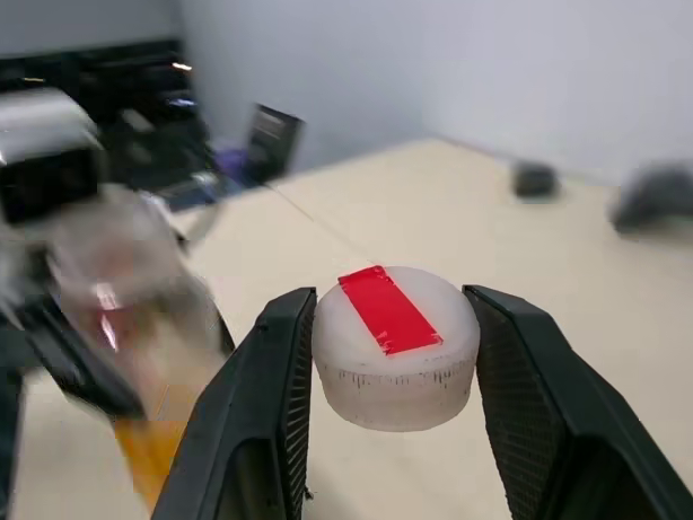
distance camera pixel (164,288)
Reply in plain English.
Pixel (164,288) lies at roughly 14.7 cm from the camera.
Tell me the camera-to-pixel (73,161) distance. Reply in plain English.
The camera is separated from pixel (73,161) by 16.9 cm.
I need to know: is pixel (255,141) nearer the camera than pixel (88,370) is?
No
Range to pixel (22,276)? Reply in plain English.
Pixel (22,276) lies at roughly 18.3 cm from the camera.
